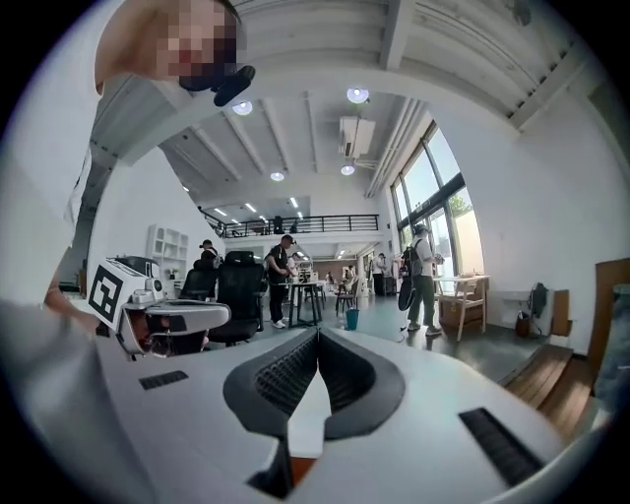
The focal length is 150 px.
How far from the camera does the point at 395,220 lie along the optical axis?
5663mm

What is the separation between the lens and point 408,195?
15.507 ft

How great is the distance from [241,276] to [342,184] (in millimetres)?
6988

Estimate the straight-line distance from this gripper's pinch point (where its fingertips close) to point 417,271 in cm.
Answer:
240.7

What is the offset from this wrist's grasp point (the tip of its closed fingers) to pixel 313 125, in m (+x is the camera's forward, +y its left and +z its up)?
(4.405, 0.142, 4.774)

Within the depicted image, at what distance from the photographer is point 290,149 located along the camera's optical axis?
5.72m

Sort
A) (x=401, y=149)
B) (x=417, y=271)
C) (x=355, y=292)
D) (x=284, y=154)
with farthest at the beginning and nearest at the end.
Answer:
(x=284, y=154) > (x=401, y=149) > (x=355, y=292) > (x=417, y=271)

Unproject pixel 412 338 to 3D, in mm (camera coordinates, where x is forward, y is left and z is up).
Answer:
(1729, -1354, -1211)

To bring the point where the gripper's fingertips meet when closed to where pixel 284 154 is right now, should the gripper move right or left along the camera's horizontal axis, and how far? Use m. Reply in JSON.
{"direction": "left", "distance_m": 1.425}

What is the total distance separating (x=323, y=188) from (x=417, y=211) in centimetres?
457.4

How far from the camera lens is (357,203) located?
23.231 feet

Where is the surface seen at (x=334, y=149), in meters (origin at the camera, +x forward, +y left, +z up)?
(5.628, -0.717, 4.477)

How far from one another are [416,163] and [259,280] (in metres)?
5.56

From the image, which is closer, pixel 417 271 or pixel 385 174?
pixel 417 271

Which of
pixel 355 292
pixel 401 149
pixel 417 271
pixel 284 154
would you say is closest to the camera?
pixel 417 271

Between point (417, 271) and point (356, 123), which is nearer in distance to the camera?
point (417, 271)

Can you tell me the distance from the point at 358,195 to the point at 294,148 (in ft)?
12.39

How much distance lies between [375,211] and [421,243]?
5.51 meters

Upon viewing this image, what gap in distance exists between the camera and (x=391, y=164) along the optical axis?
4919 mm

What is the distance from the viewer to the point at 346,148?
14.442 ft

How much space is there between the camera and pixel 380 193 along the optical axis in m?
6.46

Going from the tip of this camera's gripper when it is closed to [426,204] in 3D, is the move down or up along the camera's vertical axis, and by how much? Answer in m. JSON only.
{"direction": "up", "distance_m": 1.466}

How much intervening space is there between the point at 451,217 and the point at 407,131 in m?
3.02

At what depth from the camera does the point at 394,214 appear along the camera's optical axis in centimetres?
570.1

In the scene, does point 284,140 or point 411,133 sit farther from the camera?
point 284,140

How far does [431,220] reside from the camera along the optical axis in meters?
3.57

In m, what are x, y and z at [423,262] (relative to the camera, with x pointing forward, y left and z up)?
(1.961, -1.598, -0.142)
